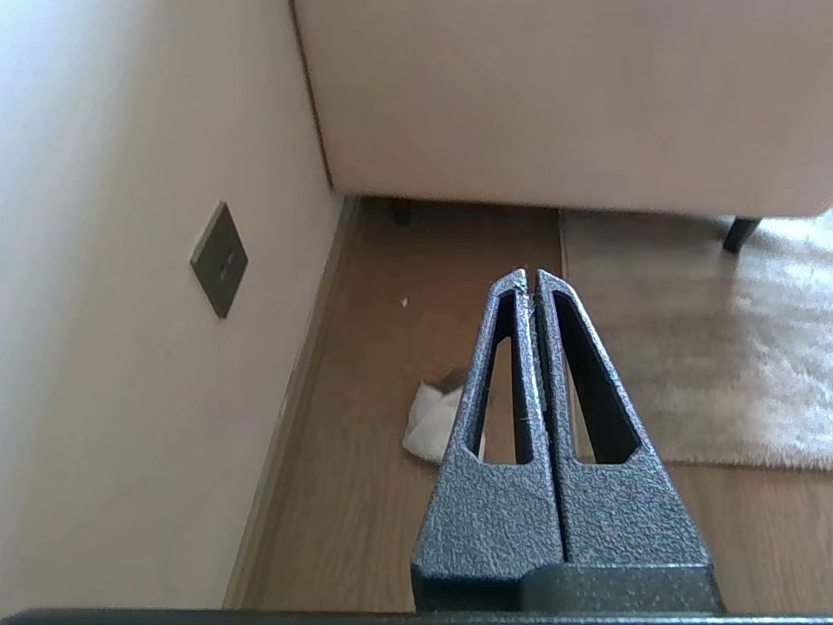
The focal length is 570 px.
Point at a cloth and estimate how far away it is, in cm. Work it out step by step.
Location: (434, 422)
Opposite edges: (419, 458), (439, 389)
Span in pixels = sqrt((439 - 419)**2 + (458 - 389)**2) = 72 px
Real span ~ 10.1 cm
Depth = focal length * real span / span in pixels = 570 * 10.1 / 72 = 80.0 cm
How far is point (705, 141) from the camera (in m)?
0.841
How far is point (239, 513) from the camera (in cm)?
65.4
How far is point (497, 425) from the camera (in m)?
0.838
